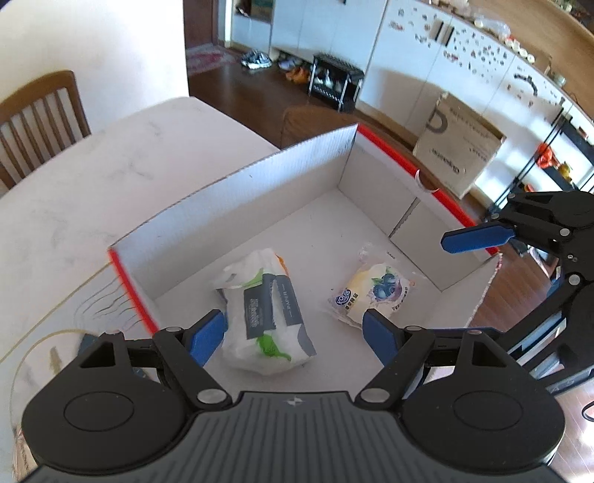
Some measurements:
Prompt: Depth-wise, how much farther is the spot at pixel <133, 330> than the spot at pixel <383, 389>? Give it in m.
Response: 0.157 m.

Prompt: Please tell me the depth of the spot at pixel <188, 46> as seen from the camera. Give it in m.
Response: 2.025 m.

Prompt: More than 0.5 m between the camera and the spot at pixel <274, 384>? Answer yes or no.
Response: No.

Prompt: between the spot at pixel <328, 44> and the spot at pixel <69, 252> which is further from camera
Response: The spot at pixel <328, 44>.

